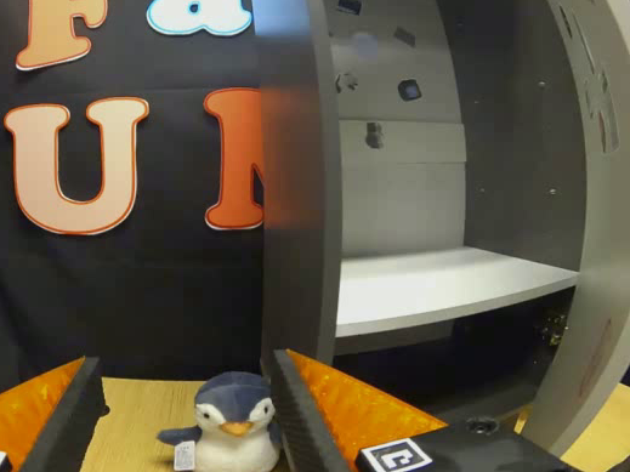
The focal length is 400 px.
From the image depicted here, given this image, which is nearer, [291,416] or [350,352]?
[291,416]

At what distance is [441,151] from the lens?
2.147 ft

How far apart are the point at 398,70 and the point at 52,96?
69.6cm

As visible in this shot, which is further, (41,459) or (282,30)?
(282,30)

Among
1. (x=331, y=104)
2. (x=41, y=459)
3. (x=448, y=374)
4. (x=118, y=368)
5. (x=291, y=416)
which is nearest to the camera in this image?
(x=41, y=459)

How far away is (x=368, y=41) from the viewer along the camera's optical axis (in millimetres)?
606

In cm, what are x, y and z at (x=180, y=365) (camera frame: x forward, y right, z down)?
(78.2, -27.3, 33.4)

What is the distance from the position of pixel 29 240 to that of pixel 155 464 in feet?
1.896

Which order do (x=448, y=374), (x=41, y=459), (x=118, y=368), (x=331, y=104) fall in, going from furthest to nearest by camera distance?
(x=118, y=368) > (x=448, y=374) > (x=331, y=104) > (x=41, y=459)

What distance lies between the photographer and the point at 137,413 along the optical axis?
1.992ft

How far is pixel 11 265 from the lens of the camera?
0.653 metres

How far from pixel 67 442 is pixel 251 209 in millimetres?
679

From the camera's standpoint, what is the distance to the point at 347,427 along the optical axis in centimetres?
10.4

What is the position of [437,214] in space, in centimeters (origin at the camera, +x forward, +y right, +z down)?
(67.3, 22.2, -3.7)

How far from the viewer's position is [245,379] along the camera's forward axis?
434 millimetres

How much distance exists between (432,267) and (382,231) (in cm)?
13.8

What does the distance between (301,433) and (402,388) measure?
0.474 meters

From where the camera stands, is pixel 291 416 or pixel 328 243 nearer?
pixel 291 416

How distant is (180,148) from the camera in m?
0.701

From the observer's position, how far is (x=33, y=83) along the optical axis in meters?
0.600

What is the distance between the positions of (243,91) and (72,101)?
0.361 meters

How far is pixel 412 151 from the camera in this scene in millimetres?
639

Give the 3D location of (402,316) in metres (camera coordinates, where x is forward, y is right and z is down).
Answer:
(0.341, 0.082, 0.081)
